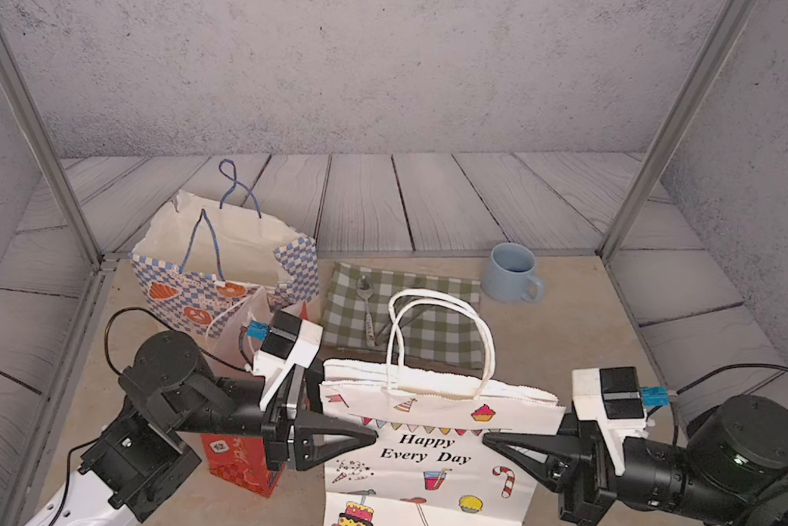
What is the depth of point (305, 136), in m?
1.05
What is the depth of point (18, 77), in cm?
93.6
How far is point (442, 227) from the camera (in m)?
1.22
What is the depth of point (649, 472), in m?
0.44
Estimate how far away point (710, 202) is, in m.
0.95
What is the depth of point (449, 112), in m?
1.02
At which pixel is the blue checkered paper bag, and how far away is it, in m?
(193, 256), 0.851 m
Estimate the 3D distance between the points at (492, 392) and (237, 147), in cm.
78.2
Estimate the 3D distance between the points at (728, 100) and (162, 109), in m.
0.98
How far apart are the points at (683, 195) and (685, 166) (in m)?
0.05
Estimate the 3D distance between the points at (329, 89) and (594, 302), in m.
0.71
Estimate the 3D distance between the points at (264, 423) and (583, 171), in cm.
93.9
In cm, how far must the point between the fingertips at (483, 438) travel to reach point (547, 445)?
5.7
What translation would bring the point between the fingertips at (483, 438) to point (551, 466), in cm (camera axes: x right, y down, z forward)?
5.4, 2.0, -2.0
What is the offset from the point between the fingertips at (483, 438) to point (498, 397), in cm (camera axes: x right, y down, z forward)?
-0.1, -4.6, -4.4
